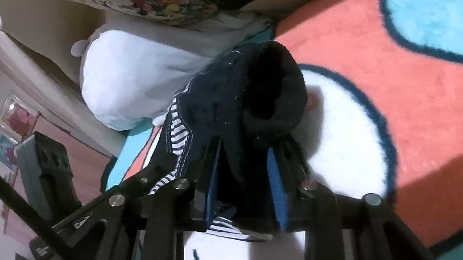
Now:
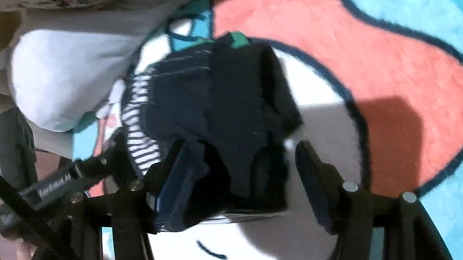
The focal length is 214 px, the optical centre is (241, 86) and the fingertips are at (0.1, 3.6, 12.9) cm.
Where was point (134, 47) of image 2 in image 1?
[199, 67]
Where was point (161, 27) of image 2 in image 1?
[226, 53]
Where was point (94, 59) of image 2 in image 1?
[161, 68]
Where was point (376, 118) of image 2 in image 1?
[409, 147]
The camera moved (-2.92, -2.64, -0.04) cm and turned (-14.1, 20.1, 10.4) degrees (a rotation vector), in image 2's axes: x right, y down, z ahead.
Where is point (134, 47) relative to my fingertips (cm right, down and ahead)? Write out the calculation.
Same point in image 1: (199, 67)
Lens distortion: too large to triangulate
Depth ≈ 25.5 cm
Right of the camera ≈ -14.3 cm
Down from the camera ≈ -5.2 cm
Offset = (right, down, depth) - fingertips = (-14.3, -5.2, 25.5) - (0.1, 3.6, 12.9) = (-14.4, -8.8, 12.6) cm
Between the fingers? no
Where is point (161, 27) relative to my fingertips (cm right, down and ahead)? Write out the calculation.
Same point in image 1: (226, 53)
Lens distortion: too large to triangulate
Depth ≈ 25.1 cm
Right of the camera ≈ -10.2 cm
Down from the camera ≈ -7.5 cm
Offset = (right, down, depth) - fingertips = (-10.2, -7.5, 25.1) - (0.1, 3.6, 12.9) = (-10.3, -11.1, 12.2) cm
Between the fingers? no
